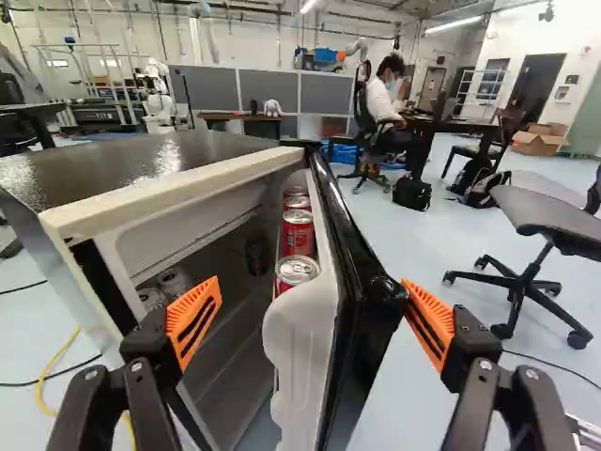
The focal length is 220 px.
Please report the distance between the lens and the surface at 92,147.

0.41 m

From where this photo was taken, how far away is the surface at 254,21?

5.70 m

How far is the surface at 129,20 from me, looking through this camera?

4.49 m

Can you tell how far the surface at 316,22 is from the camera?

5.88 m

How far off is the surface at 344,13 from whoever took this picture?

5.88 m

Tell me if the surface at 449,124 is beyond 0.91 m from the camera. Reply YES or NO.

YES

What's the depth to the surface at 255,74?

3.02 m

